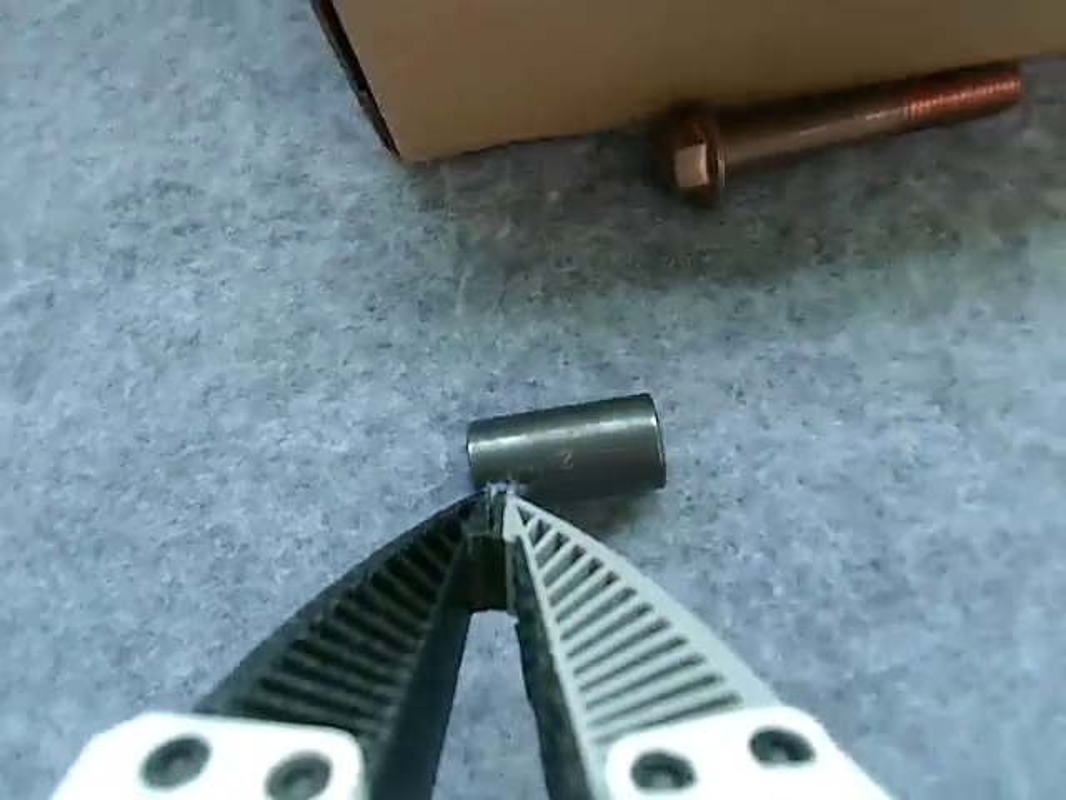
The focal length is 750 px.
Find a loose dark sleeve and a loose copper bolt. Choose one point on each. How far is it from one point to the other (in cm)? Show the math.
Loose dark sleeve: at (567, 450), depth ≈ 13.1 cm
Loose copper bolt: at (831, 120), depth ≈ 14.9 cm
Gap in the image plane ≈ 8.3 cm
Depth gap = 14.9 − 13.1 = 1.8 cm
Distance = √(gap in the image plane² + depth gap²) = √(8.3² + 1.8²) = 8.5 cm
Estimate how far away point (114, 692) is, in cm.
14.1
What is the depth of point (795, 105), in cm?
15.2
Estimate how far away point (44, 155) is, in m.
0.17
